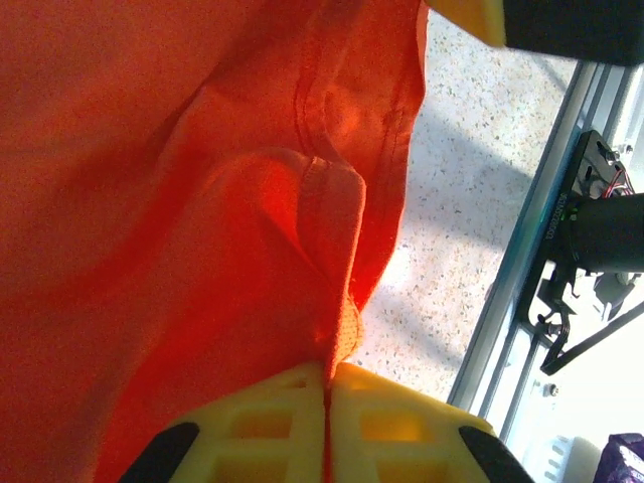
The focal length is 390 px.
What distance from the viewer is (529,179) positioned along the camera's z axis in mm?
324

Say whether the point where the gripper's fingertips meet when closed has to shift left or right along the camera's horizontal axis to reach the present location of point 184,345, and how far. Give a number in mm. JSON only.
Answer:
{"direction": "left", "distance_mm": 62}

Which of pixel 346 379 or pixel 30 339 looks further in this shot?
pixel 30 339

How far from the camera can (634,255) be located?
28.4cm

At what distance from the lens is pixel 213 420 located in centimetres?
6.4

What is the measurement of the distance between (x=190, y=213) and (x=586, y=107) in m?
0.385

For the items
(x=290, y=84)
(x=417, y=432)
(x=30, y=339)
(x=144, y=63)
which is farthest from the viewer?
(x=290, y=84)

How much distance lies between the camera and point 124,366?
0.163m

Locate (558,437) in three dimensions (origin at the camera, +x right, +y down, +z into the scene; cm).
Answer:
(19.9, 16.4, 32.5)

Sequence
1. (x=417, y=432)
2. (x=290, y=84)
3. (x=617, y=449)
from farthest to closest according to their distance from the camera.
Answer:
1. (x=617, y=449)
2. (x=290, y=84)
3. (x=417, y=432)

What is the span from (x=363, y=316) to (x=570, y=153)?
26.1 cm

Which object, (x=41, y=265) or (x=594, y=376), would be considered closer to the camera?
(x=41, y=265)

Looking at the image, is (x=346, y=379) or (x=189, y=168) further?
(x=189, y=168)

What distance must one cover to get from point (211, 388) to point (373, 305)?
0.112m

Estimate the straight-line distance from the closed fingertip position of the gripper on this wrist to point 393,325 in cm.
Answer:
16.6

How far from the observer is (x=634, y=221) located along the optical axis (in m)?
0.282

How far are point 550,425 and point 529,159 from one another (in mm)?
221

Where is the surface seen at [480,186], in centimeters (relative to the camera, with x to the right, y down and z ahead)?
(12.0, -4.1, 29.5)

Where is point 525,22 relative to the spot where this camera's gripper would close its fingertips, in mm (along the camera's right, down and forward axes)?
(53, -92, 10)

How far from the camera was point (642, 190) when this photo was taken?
16.31 inches

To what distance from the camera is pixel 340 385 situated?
0.077m

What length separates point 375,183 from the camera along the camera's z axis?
242mm

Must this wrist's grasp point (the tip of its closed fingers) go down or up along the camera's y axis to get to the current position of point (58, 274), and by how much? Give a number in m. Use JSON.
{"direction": "up", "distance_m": 0.021}

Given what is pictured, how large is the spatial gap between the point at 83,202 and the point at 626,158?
480 millimetres

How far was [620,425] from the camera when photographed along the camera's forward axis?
14.49 inches

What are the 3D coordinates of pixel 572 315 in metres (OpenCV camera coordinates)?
(0.214, 0.064, 0.332)
